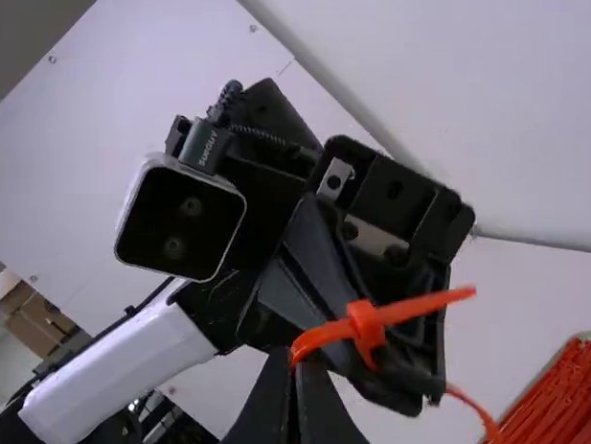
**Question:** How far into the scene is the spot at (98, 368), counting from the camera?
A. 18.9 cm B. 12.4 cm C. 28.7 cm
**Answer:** C. 28.7 cm

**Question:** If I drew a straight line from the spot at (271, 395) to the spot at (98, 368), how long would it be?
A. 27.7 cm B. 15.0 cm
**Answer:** A. 27.7 cm

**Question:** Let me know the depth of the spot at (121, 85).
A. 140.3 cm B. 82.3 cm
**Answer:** B. 82.3 cm

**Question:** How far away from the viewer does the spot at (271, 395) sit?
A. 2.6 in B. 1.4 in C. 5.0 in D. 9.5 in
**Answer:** A. 2.6 in

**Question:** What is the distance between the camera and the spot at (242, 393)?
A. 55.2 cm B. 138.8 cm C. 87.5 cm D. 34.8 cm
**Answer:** C. 87.5 cm

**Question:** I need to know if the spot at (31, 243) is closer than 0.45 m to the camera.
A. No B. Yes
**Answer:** A. No

